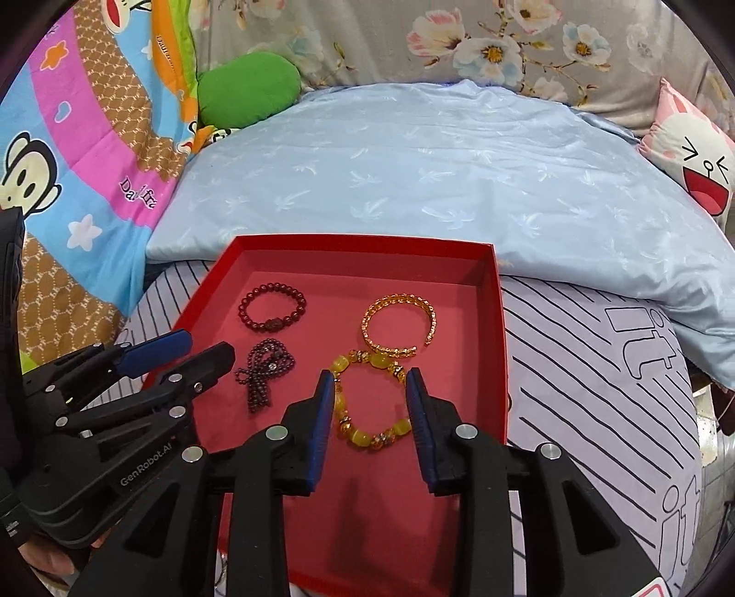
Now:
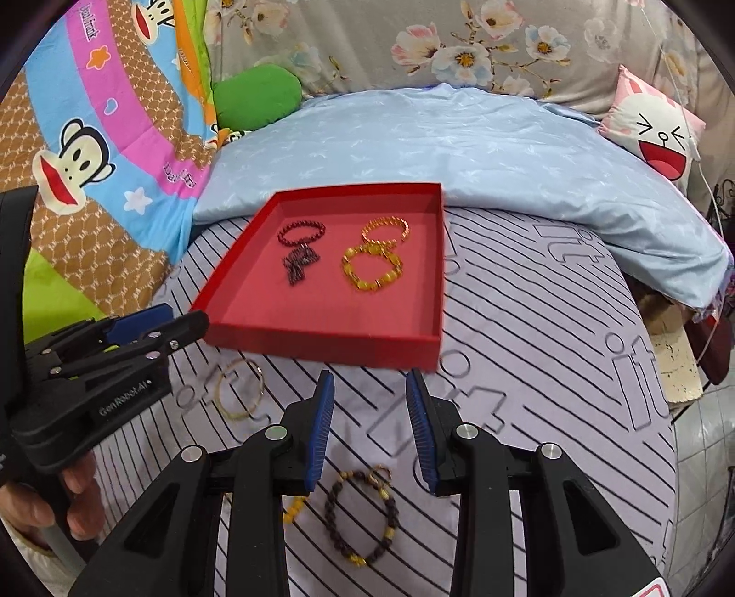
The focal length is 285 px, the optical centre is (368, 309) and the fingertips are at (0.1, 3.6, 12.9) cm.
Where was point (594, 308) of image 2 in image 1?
[661, 453]
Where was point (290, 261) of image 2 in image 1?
[247, 373]
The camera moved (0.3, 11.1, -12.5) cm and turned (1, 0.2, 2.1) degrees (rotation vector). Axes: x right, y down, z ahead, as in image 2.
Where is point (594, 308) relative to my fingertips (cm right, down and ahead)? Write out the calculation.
In image 1: (661, 453)
Lens distortion: too large to triangulate
Depth ≈ 23.4 cm
Right of the camera ≈ 24.0 cm
Down from the camera ≈ -0.1 cm
Offset = (right, down, depth) - fingertips = (24.0, -0.1, 23.4) - (0.1, 3.6, 12.9) = (23.9, -3.7, 10.5) cm
Between the fingers? no
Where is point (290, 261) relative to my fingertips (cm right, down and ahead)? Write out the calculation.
In image 1: (247, 373)
Lens distortion: small
Without the rotation = (247, 373) rotated by (-1, -0.2, -2.1) degrees = (248, 383)
Disparity in y = 383 - 261 = 122 px
Pixels from centre = 383 - 309 = 74 px
Depth = (focal length · move down - pixels from centre · move ahead) / disparity = (285 · 11.1 - 74 · (-12.5)) / 122 = (3163.5 - (-925)) / 122 = 4088.5 / 122 = 33.5 cm
Right of the camera ≈ -9.6 cm
Down from the camera ≈ -5.8 cm
Offset = (right, down, depth) - fingertips = (-9.6, -5.8, 33.5) - (0.1, 3.6, 12.9) = (-9.7, -9.4, 20.6) cm
Between the fingers? no
